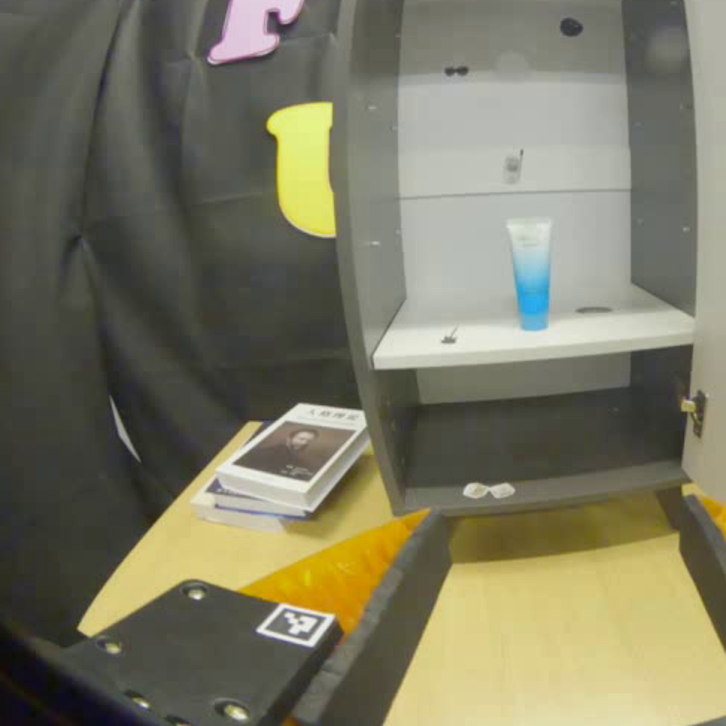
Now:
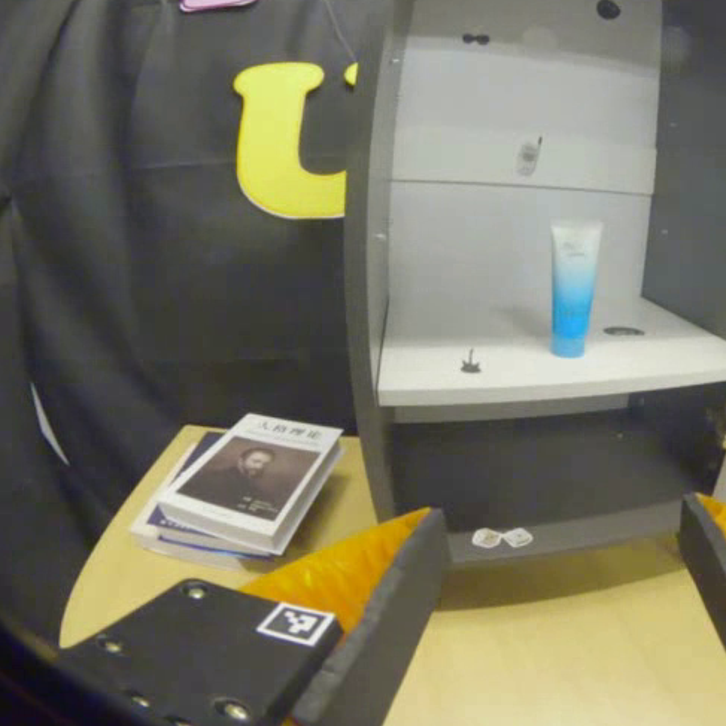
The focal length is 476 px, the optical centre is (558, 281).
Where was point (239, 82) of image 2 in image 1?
[270, 124]
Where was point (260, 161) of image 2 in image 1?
[296, 191]
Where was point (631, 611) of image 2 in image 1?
[616, 571]
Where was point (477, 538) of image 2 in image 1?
[467, 491]
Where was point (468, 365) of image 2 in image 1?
[448, 339]
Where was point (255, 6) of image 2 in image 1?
[274, 55]
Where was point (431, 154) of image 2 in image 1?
[428, 173]
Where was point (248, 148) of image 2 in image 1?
[285, 180]
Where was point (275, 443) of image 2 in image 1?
[319, 425]
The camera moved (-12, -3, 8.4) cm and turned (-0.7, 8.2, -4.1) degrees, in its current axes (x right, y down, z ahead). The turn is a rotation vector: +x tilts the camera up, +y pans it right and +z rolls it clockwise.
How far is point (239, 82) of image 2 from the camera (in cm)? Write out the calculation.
In image 1: (270, 124)
Lens distortion: too large to triangulate
Estimated depth: about 63.7 cm
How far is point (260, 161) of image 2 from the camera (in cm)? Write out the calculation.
In image 1: (296, 191)
Lens distortion: too large to triangulate
Estimated depth: about 68.0 cm
